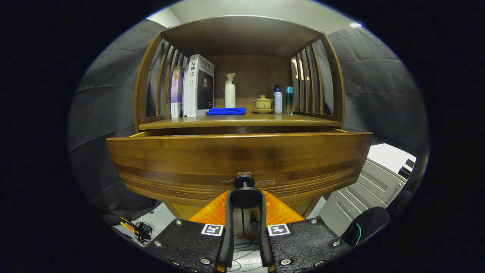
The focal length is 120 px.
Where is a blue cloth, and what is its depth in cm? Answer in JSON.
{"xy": [226, 111], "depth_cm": 42.8}
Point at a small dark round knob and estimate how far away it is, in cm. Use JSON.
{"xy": [244, 191], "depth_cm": 11.7}
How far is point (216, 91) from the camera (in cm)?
53.4
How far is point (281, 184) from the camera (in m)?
0.156
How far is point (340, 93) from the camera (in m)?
0.232
